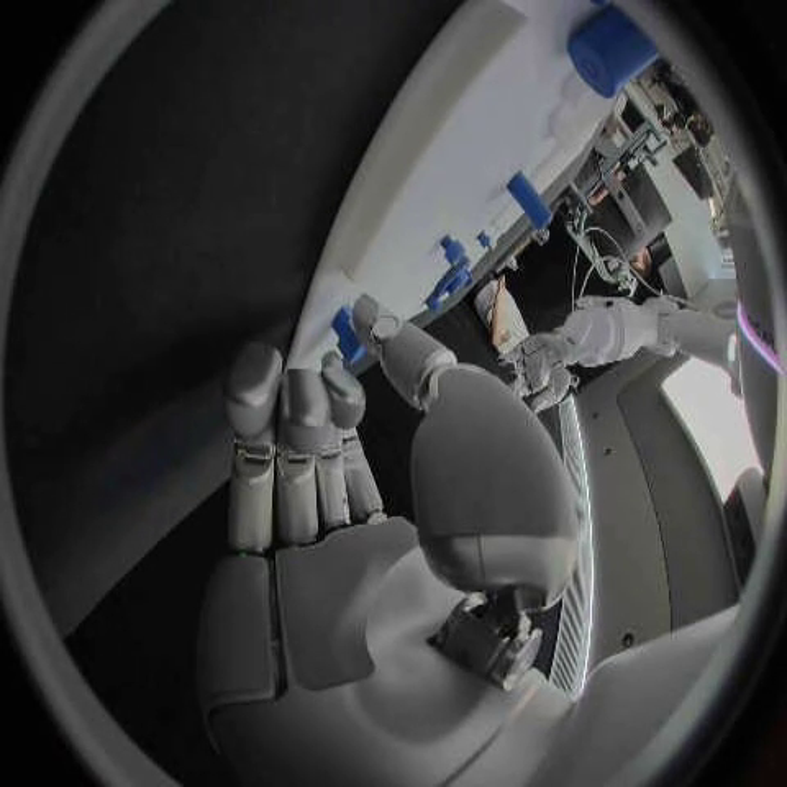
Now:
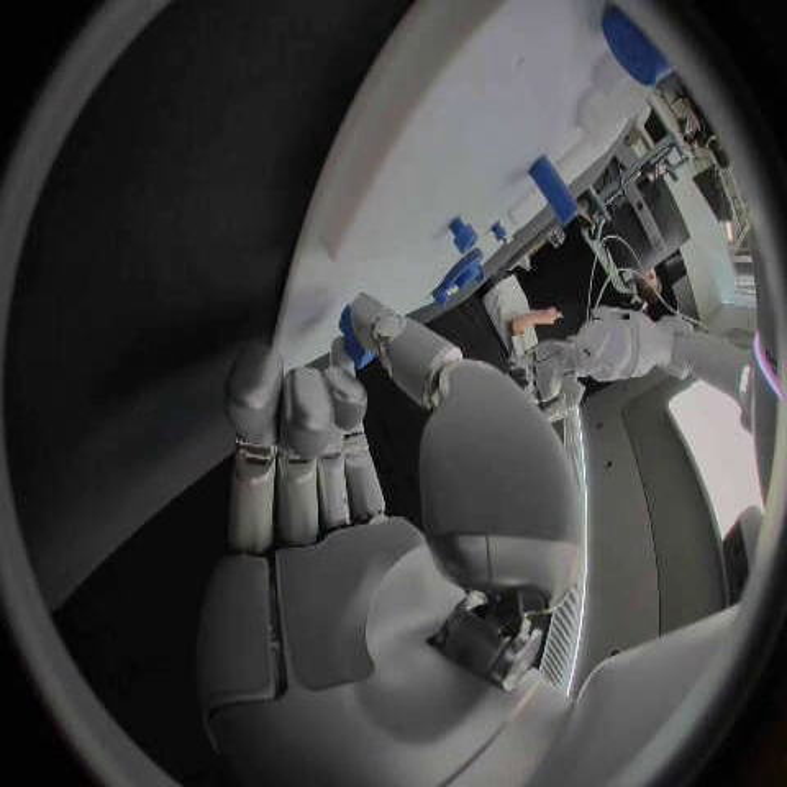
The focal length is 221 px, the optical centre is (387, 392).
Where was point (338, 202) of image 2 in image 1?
[354, 234]
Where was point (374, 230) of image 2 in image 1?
[382, 254]
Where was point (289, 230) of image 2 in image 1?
[310, 256]
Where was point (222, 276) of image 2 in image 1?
[254, 297]
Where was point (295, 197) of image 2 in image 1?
[317, 229]
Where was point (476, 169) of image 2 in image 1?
[461, 194]
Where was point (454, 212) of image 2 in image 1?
[445, 230]
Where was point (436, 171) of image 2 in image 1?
[430, 202]
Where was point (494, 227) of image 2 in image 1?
[479, 236]
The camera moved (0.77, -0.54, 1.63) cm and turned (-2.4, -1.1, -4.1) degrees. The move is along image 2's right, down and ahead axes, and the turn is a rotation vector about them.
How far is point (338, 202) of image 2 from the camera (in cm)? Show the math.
In image 1: (354, 234)
Lens distortion: too large to triangulate
Depth ~ 5.8 cm
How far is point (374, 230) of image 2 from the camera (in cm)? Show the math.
In image 1: (382, 254)
Lens distortion: too large to triangulate
Depth ~ 7.1 cm
